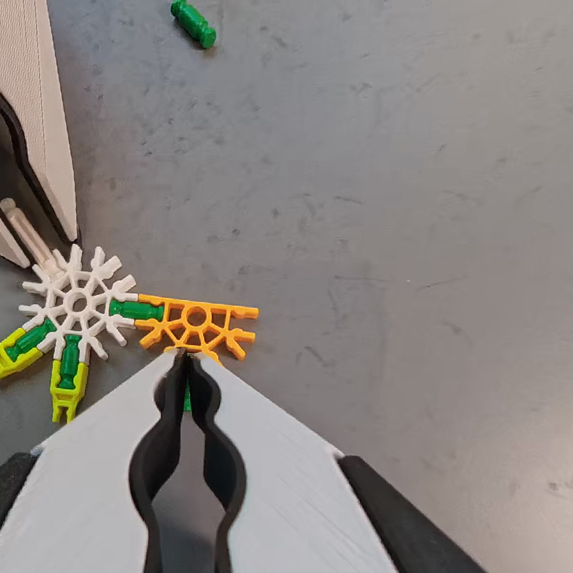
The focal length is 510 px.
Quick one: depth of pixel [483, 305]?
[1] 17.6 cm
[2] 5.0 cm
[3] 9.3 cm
1

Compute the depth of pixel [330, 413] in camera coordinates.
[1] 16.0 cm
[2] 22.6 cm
1

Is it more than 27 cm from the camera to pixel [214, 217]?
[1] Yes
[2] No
2

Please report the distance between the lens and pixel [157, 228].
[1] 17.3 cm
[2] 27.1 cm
1

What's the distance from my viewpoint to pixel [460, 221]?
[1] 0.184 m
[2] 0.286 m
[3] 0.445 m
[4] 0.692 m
1

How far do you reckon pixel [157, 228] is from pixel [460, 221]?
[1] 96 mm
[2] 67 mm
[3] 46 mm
1

